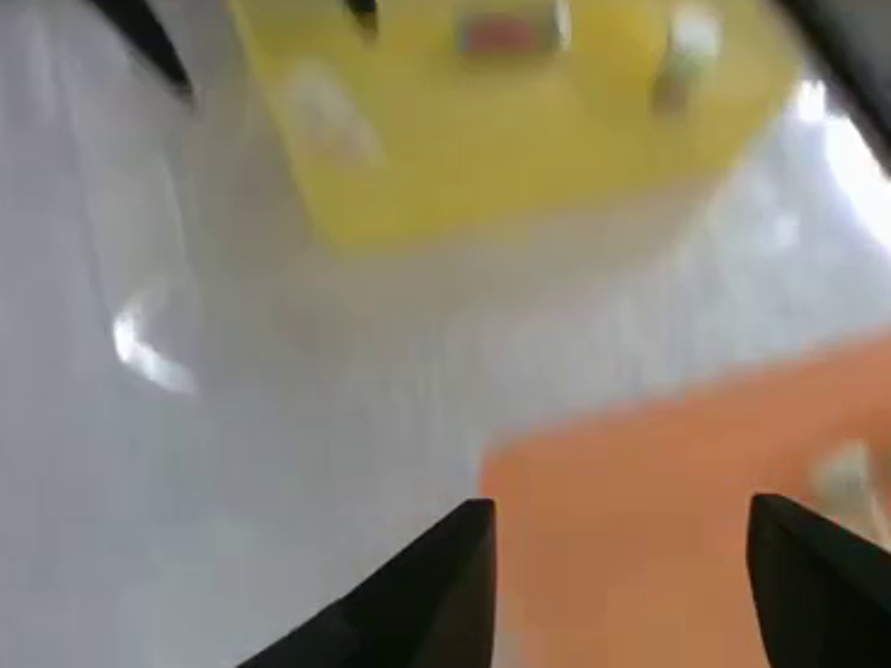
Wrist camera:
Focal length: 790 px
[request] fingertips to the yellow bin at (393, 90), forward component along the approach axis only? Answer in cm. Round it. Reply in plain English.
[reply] Counting only the direction the gripper points, the yellow bin is ahead of the jaw tips by 35 cm.
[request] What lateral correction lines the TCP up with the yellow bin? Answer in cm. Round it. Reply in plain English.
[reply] The horizontal offset in the image from the tool tip to the yellow bin is 10 cm left.
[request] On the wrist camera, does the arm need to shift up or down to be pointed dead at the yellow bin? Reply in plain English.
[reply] As shown by the wrist cam, the gripper reaches the yellow bin in aim by moving up.
